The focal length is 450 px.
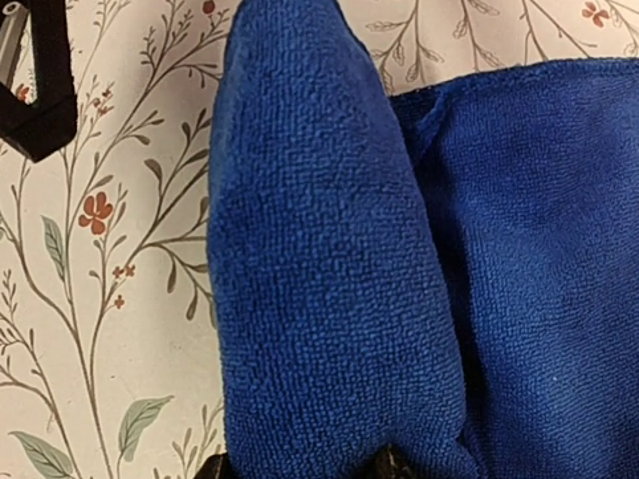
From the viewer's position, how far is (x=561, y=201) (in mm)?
110

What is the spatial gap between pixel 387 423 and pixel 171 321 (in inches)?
3.22

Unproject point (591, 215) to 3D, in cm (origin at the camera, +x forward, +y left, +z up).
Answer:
(10.7, -7.4, 0.6)

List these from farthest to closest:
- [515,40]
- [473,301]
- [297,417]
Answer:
[515,40]
[473,301]
[297,417]

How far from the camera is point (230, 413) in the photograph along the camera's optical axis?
82mm

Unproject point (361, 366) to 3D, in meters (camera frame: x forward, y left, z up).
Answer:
(0.078, -0.007, -0.022)

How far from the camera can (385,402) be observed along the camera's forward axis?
0.079m

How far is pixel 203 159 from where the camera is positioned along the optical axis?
14.9cm

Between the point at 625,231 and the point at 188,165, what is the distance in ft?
0.451

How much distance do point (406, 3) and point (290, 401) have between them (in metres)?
0.145

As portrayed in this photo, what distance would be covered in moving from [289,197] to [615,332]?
0.297 ft

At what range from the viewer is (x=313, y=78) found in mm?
81

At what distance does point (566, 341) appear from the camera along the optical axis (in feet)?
0.327

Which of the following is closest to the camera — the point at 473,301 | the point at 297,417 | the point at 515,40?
the point at 297,417

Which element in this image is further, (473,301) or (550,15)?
(550,15)

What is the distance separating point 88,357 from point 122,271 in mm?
33

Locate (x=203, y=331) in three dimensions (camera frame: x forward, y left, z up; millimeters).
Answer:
(133, 35, -28)

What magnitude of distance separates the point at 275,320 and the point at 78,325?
100 mm

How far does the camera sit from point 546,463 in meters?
0.093

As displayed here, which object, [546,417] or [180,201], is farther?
[180,201]

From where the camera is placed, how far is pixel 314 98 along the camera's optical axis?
0.265 ft

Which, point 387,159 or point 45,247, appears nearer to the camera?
point 387,159

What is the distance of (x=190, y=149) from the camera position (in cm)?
15.1
